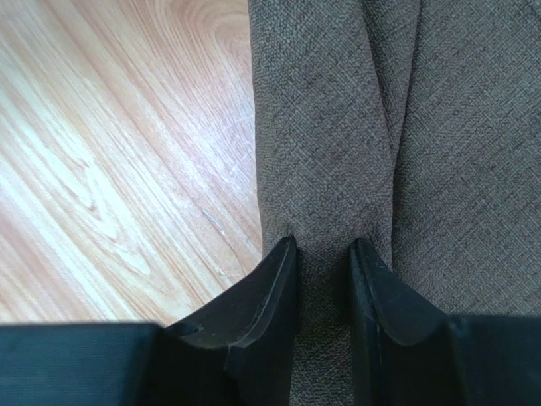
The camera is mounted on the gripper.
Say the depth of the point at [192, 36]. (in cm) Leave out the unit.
16.6
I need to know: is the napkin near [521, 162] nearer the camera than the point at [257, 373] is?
no
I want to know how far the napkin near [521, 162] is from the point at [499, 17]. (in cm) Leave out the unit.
5.1
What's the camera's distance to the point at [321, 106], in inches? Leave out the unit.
5.1
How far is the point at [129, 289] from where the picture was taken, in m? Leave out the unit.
0.185
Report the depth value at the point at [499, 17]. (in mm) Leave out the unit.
139
